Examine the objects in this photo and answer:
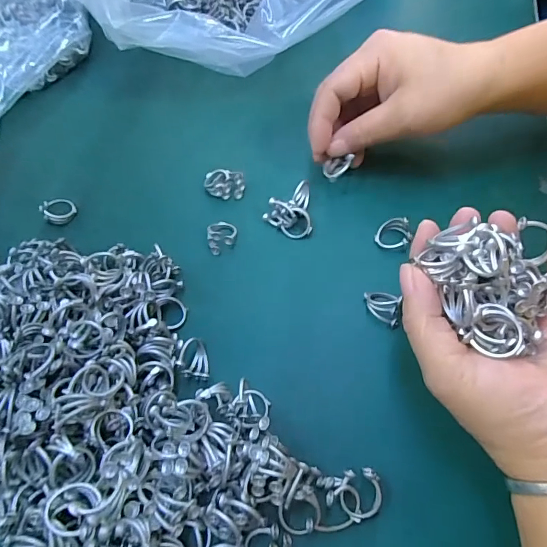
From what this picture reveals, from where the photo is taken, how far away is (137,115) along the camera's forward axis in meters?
0.38

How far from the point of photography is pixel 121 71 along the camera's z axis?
0.40 metres

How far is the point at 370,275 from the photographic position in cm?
27.6

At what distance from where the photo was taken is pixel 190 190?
320mm

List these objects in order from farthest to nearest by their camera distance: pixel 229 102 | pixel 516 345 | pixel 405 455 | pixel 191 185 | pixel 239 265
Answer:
pixel 229 102, pixel 191 185, pixel 239 265, pixel 405 455, pixel 516 345

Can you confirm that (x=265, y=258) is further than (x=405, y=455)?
Yes

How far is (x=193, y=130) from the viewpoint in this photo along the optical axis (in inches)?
14.05

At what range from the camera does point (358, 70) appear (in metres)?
0.26

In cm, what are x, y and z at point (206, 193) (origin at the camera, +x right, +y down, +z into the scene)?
(-5.1, -6.0, 31.3)

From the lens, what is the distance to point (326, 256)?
28.4cm

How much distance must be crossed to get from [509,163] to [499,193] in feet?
0.11

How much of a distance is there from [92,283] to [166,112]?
198mm

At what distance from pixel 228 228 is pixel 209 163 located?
2.76 inches

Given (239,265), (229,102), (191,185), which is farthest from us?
(229,102)

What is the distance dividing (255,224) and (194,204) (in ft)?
0.17

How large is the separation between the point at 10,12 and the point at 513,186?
0.47m

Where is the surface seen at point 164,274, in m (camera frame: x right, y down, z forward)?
(-0.072, 0.001, 0.273)

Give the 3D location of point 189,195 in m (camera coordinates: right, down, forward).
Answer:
(-0.065, -0.059, 0.316)

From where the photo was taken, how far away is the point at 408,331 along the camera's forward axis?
0.636 ft

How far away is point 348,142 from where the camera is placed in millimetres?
283

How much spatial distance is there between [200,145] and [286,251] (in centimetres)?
12.9

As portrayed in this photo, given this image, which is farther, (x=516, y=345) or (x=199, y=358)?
(x=199, y=358)
